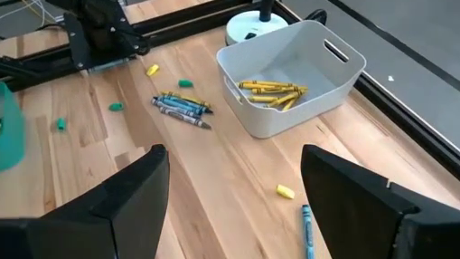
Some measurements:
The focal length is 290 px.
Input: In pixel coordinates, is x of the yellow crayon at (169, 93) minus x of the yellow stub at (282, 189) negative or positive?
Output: negative
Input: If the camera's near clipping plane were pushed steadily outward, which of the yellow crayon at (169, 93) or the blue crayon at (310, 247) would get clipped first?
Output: the blue crayon
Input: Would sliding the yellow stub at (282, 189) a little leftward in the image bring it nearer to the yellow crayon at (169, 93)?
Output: yes
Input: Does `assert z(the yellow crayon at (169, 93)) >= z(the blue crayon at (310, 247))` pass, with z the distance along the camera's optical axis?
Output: yes
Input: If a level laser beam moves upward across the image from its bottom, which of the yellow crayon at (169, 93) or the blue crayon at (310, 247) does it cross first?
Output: the blue crayon
